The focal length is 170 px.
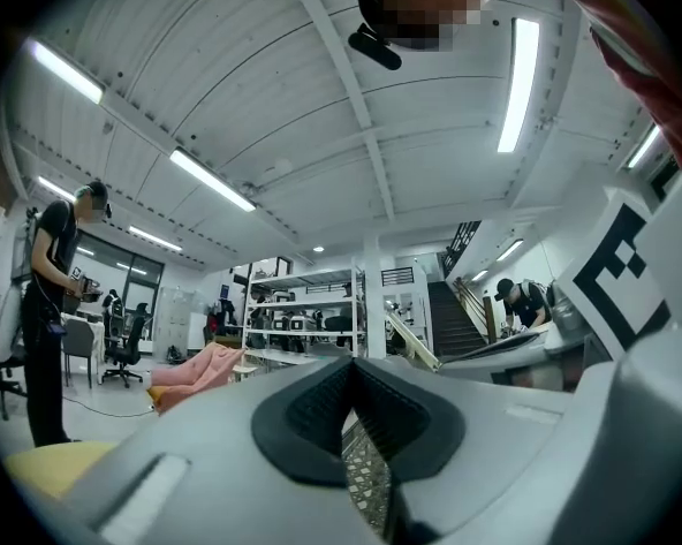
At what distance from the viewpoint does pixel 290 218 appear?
290.7 cm

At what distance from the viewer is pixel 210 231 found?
306.7 cm

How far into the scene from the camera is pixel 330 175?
2.01 m

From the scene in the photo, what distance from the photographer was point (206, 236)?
3273 mm

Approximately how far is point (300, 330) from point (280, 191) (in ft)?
6.47

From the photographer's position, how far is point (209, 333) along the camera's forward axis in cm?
410.6

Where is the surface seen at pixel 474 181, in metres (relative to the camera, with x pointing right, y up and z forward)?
(1.807, 1.259, 1.856)

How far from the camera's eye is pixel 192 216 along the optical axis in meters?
2.54

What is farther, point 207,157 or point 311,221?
point 311,221

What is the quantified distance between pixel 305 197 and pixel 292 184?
11.90 inches

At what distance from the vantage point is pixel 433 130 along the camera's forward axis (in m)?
1.32

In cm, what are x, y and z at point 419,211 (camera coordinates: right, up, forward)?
(128.9, 101.0, 261.2)

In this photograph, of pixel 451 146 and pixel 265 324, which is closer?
pixel 451 146

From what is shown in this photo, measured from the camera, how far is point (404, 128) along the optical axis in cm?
135.4

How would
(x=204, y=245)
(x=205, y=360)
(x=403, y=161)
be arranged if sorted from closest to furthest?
(x=205, y=360) → (x=403, y=161) → (x=204, y=245)

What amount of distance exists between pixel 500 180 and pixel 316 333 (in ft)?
10.79

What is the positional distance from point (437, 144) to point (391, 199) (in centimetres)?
92.5

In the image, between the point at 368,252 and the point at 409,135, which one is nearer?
the point at 409,135

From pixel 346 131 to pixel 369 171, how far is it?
58.5 cm

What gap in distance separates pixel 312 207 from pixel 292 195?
400 millimetres

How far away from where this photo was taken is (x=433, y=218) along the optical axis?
253.3 cm

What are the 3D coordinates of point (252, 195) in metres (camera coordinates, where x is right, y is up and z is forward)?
(-1.289, 1.125, 2.281)

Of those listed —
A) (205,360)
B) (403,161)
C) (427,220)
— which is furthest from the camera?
(427,220)
